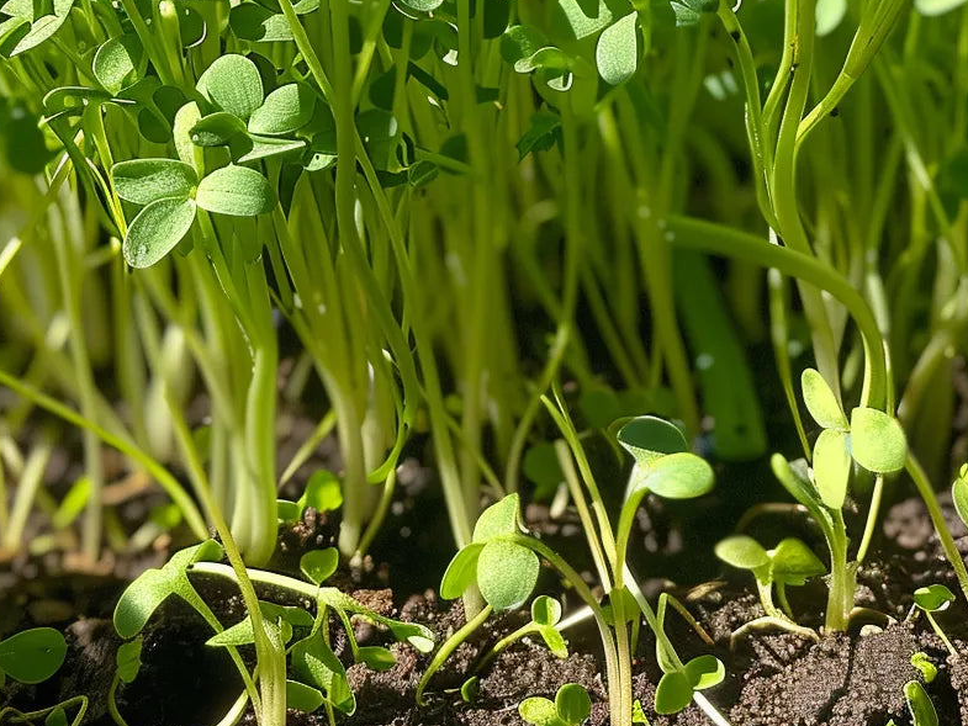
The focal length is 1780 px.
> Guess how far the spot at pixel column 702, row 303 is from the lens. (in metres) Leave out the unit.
0.262
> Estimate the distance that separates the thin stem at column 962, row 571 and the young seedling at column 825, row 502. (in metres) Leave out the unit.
0.022
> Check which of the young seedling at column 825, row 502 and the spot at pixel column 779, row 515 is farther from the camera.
spot at pixel column 779, row 515
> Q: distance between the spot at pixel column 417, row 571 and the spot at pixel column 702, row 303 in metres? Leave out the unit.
0.059
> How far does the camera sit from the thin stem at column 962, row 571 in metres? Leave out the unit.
0.208
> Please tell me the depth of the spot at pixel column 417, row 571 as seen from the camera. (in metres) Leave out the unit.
0.234
